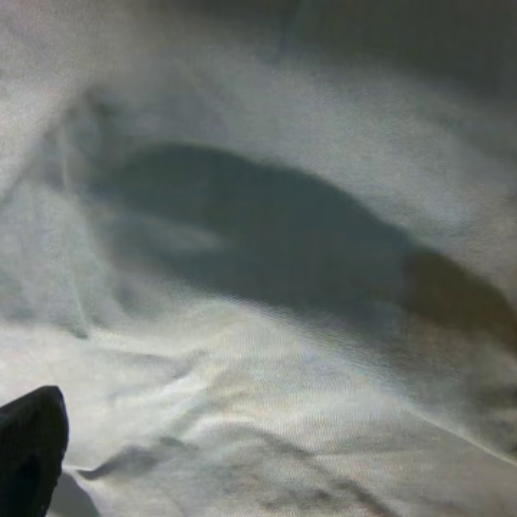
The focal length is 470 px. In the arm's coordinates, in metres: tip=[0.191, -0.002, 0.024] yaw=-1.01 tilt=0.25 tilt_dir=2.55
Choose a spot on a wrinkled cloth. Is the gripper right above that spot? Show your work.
Wrinkled cloth: pixel (308, 223)
Going straight down, the gripper lands at: (324, 330)
Error right in the picture ≈ -0.006 m
Error up in the picture ≈ 0.026 m
Picture right, in the arm's axes = (cos(yaw), sin(yaw)) = (cos(-1.01), sin(-1.01)) = (0.532, -0.847)
Picture up, in the arm's axes = (-sin(yaw), cos(yaw)) = (0.847, 0.532)
Move = error right · picture right + error up · picture up = -0.006 · (0.532, -0.847) + 0.026 · (0.847, 0.532) = (0.019, 0.019) m
New position = tip + move = (0.191, -0.002) + (0.019, 0.019) = (0.210, 0.017) m
Length of the move = √(0.019² + 0.019²) = 0.027 m
Lined up (within 0.02 m)? 0.027 ≥ 0.02, so no
